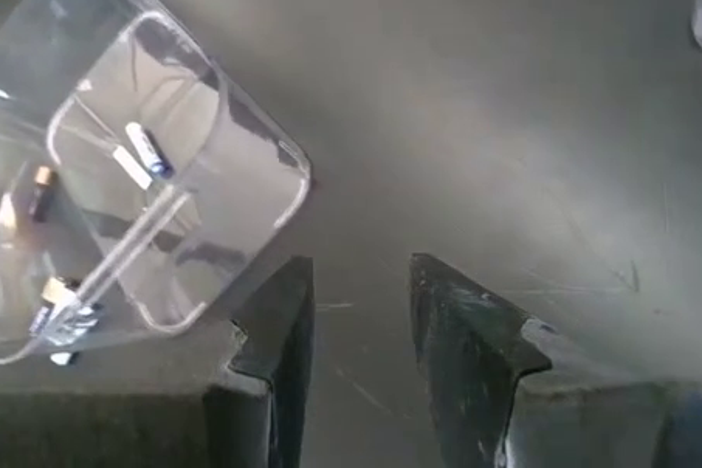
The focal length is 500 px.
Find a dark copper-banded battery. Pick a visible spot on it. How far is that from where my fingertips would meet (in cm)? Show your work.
Where the fingertips would meet: at (358, 280), depth: about 10.9 cm
Dark copper-banded battery: at (44, 191), depth: about 38.6 cm
Forward = object depth - fingertip depth = 38.6 - 10.9 = 27.7 cm
Right of the fingertips: about -21.5 cm
Down from the fingertips: about -2.1 cm
Distance = sqrt(forward^2 + right^2 + down^2) = sqrt(27.7^2 + (-21.5)^2 + (-2.1)^2) = 35.1 cm
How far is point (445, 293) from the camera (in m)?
0.08
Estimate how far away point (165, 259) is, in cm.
23.0
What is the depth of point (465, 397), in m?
0.07
